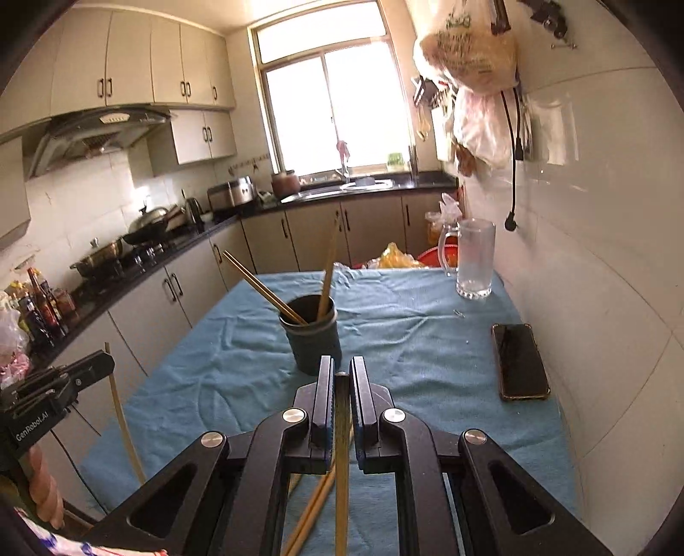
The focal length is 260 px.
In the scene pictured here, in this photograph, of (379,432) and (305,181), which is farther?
(305,181)

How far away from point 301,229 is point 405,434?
5.491ft

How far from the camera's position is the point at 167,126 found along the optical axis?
3.951 feet

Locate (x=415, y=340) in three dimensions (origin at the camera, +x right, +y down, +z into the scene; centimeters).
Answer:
(13.1, 7.4, 42.4)

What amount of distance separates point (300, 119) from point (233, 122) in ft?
2.00

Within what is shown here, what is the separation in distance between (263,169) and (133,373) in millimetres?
1858

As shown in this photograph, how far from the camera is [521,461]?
198 mm

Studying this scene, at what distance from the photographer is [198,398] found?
370mm

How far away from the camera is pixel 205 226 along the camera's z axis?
157.2cm

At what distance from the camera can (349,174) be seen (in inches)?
77.24

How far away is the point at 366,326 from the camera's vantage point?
480mm

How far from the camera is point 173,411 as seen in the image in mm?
345

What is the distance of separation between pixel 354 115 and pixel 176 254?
1.66 m

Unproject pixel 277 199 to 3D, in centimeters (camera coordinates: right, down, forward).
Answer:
(-46.1, -74.2, 189.4)

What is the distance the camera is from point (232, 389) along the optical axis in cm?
38.3

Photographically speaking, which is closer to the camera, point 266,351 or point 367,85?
point 266,351

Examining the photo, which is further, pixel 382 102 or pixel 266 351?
pixel 382 102

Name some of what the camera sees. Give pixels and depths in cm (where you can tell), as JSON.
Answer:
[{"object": "dark utensil holder", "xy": [314, 342], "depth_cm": 35.9}, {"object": "glass mug", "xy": [473, 259]}, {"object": "black phone", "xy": [520, 362], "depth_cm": 31.6}]
